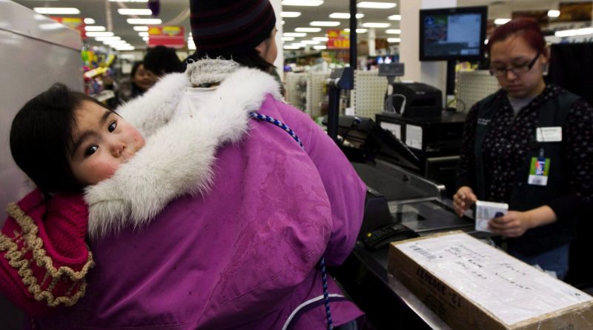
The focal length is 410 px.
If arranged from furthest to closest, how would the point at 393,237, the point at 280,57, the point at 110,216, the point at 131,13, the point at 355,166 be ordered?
the point at 131,13 → the point at 280,57 → the point at 355,166 → the point at 393,237 → the point at 110,216

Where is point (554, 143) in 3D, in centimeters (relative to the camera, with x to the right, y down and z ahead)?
(101, -8, 160)

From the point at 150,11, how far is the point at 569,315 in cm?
174

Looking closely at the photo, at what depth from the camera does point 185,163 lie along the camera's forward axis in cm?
73

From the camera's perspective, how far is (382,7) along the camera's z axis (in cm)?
1366

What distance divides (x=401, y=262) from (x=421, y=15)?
8.23 ft

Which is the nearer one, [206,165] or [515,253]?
[206,165]

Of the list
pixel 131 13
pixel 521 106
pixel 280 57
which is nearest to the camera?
pixel 521 106

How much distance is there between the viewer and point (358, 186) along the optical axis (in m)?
0.96

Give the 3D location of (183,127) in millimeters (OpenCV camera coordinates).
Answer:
(-218, -73, 788)

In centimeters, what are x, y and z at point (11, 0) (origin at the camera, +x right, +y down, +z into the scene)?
(-88, -51, 127)

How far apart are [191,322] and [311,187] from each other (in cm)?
31

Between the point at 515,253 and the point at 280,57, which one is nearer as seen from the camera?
the point at 515,253

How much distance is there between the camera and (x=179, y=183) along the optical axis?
72 cm

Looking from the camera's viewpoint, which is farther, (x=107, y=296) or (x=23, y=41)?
(x=23, y=41)

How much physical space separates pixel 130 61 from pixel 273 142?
15.5 metres

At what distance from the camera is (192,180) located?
727mm

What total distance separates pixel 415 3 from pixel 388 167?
2.82 m

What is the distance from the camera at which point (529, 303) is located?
0.88 m

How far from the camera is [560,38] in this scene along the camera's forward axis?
2424 millimetres

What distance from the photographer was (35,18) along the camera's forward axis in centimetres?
137

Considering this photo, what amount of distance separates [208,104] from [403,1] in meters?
3.94

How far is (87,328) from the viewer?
2.51 ft
